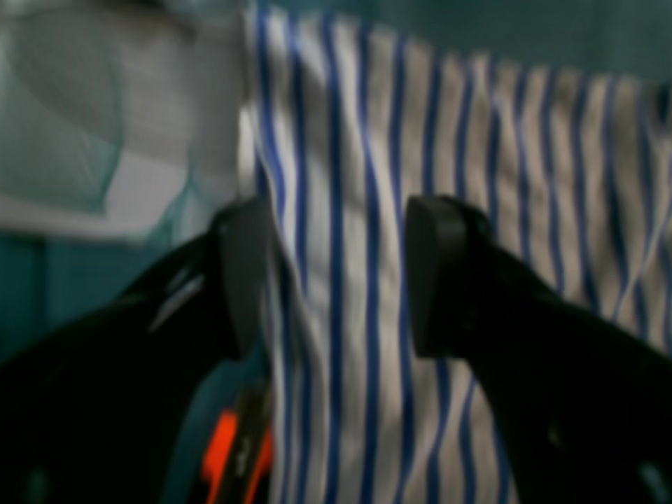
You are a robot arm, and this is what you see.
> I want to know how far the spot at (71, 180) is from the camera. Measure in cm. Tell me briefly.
The camera is separated from the spot at (71, 180) by 17.5 centimetres.
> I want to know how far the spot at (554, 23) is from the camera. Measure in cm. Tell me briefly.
The camera is separated from the spot at (554, 23) by 21.9 centimetres.
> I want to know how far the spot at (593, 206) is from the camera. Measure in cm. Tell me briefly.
The camera is separated from the spot at (593, 206) by 20.7 centimetres.
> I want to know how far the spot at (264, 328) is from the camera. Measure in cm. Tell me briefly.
The camera is separated from the spot at (264, 328) by 17.6 centimetres.
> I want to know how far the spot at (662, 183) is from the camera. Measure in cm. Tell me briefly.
The camera is separated from the spot at (662, 183) by 21.6 centimetres.
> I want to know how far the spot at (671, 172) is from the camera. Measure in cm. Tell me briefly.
The camera is separated from the spot at (671, 172) by 21.8 centimetres.
